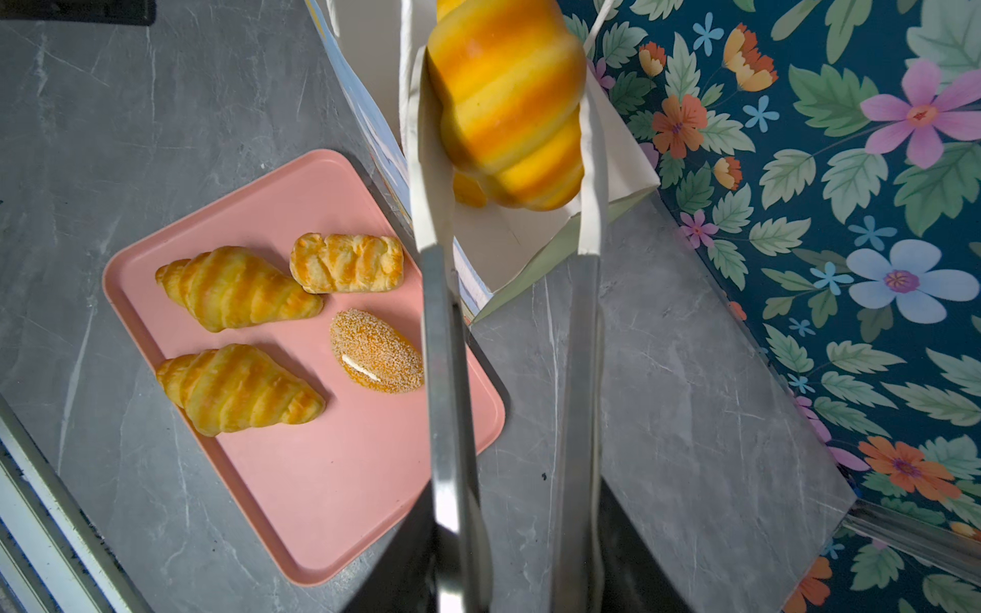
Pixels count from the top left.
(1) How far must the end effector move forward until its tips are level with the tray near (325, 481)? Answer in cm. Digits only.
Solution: 18.6
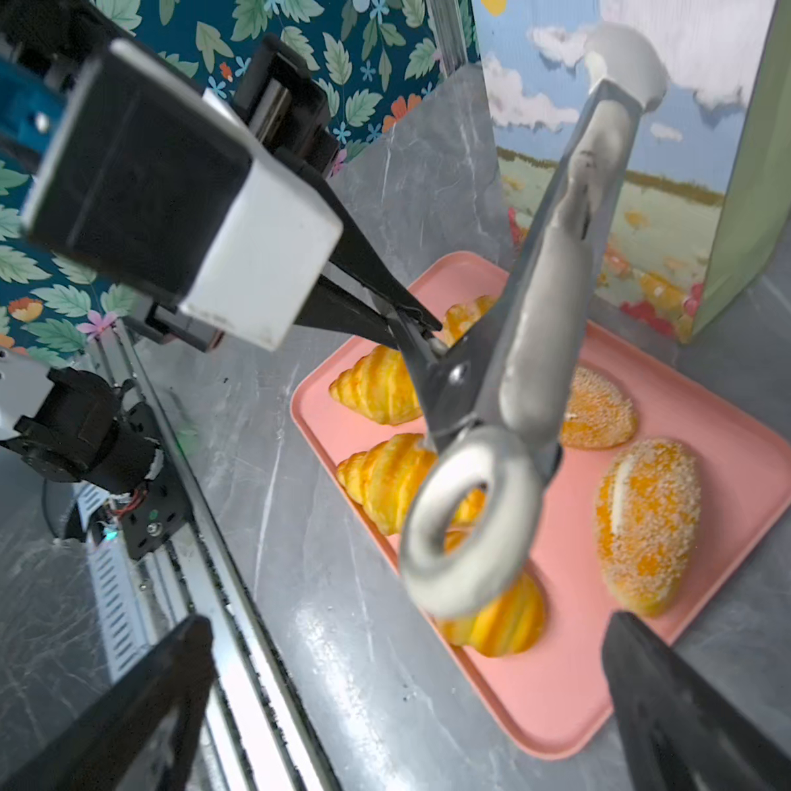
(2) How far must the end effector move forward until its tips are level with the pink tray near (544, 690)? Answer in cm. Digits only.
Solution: 11.2
